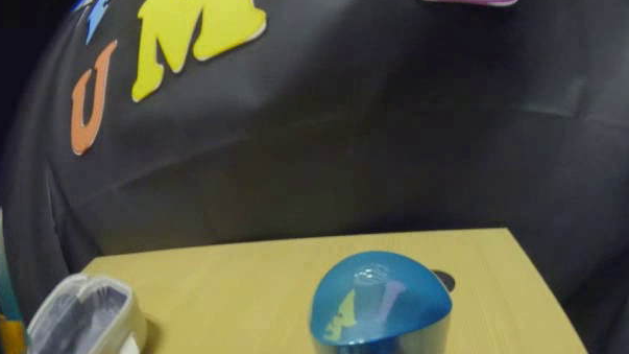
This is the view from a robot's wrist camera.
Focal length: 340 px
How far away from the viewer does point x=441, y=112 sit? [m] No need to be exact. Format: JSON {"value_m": 0.44}
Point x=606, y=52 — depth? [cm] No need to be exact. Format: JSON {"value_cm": 34}
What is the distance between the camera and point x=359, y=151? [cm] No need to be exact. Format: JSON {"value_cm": 49}
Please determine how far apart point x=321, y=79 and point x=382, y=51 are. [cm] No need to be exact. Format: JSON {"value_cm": 10}
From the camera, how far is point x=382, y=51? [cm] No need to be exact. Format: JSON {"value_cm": 43}
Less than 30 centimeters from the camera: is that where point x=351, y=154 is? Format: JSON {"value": false}
